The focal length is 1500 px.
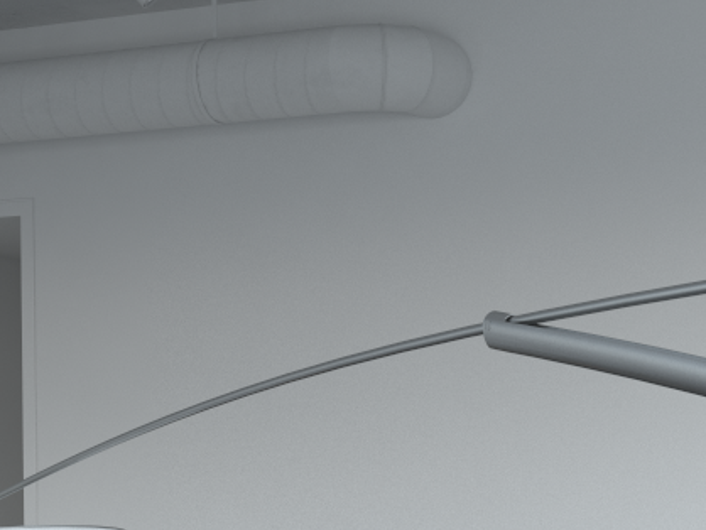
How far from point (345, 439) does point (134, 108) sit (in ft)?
4.81

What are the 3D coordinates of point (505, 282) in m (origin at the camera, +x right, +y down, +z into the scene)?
(0.56, 0.06, 5.49)

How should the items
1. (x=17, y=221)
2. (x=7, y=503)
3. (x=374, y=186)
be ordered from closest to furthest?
(x=374, y=186) < (x=17, y=221) < (x=7, y=503)

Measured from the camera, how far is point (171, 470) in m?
6.01

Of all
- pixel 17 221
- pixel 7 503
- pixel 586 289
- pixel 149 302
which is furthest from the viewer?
pixel 7 503

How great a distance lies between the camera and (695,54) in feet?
17.3

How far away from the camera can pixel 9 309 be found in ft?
25.7

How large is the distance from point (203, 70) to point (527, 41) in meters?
1.19

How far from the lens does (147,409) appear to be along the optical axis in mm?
6075

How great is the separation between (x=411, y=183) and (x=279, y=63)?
0.67m

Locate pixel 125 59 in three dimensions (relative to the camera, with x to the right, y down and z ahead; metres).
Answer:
(-0.84, -0.76, 5.73)

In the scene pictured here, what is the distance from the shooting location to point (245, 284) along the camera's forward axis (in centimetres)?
593

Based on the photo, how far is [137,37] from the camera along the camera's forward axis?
245 inches

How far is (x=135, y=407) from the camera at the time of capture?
610 centimetres

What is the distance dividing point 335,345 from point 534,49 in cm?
135

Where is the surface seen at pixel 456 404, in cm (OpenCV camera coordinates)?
(38, 52, 554)

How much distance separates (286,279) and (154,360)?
2.16 ft

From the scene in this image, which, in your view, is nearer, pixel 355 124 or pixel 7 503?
pixel 355 124

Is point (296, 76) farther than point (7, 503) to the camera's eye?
No

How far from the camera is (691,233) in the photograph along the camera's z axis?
5218mm

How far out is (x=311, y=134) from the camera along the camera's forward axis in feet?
19.2

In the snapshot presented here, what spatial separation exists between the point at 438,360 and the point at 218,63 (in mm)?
1347

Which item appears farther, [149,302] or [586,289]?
[149,302]
